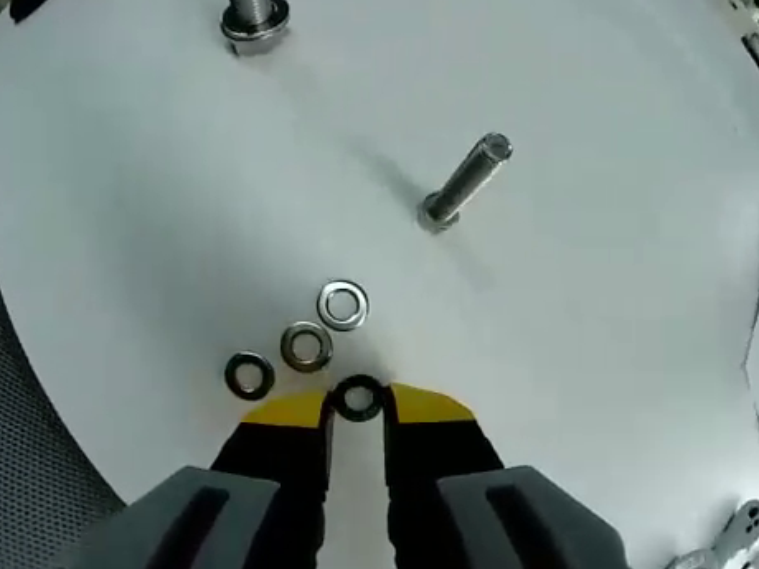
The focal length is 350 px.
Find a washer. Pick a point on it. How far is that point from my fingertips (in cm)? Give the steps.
Where the fingertips would meet: pixel (372, 378), depth ≈ 12.8 cm
Washer: pixel (332, 287), depth ≈ 13.1 cm
Forward = object depth − fingertip depth = 13.1 − 12.8 = 0.3 cm
Right of the fingertips ≈ -1.5 cm
Down from the fingertips ≈ -3.6 cm
Straight-line distance = √(forward² + right² + down²) = √(0.3² + (-1.5)² + (-3.6)²) = 3.9 cm
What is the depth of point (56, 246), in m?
0.132
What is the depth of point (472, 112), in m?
0.153
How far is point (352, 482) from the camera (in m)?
0.113
